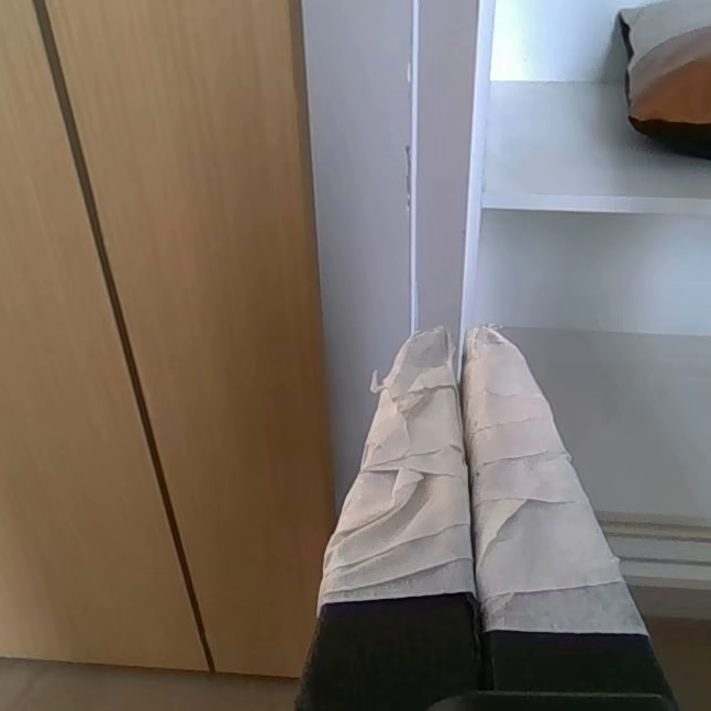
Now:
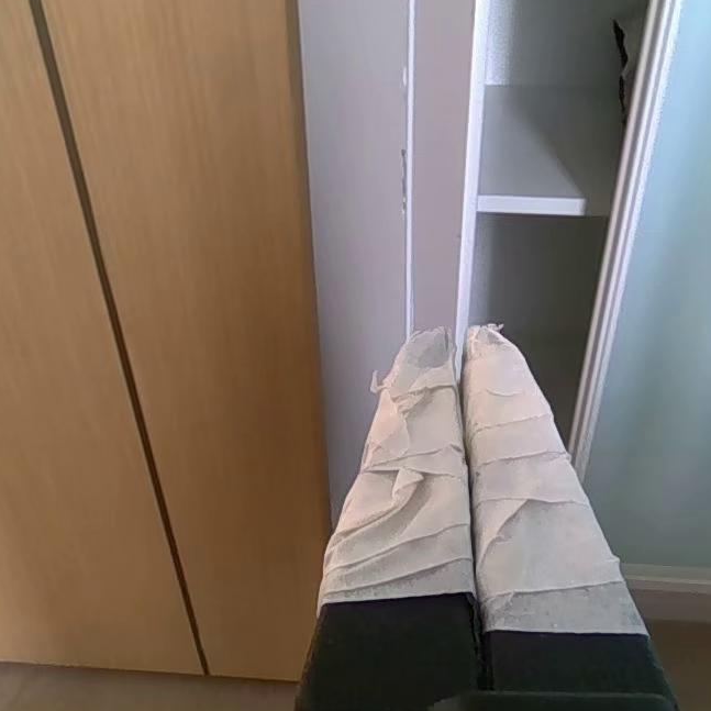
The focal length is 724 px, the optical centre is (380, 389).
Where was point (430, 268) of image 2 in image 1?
[435, 265]
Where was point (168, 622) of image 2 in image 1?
[174, 619]
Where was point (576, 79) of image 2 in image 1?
[582, 74]
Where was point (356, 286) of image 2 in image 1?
[361, 283]
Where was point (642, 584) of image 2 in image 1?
[647, 581]
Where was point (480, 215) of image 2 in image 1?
[486, 212]
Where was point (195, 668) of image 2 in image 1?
[201, 665]
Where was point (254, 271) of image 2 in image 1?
[258, 270]
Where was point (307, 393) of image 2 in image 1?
[312, 391]
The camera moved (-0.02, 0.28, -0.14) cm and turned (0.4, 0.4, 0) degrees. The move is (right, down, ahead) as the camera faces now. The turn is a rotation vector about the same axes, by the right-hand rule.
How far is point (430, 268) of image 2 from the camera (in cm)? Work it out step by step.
Same point in image 1: (435, 265)
Lens distortion: small
Corrected for the turn = (435, 265) rotated by (-0.4, -0.4, 0) degrees = (430, 270)
Shift in y = 270 - 268 = 2 px, too small to triangulate
Estimated depth ≈ 71.3 cm
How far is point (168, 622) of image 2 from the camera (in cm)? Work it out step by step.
Same point in image 1: (174, 619)
Lens distortion: small
Corrected for the turn = (174, 619) rotated by (-0.4, -0.4, 0) degrees = (168, 625)
Shift in y = 625 - 622 = 3 px, too small to triangulate
Estimated depth ≈ 86.5 cm
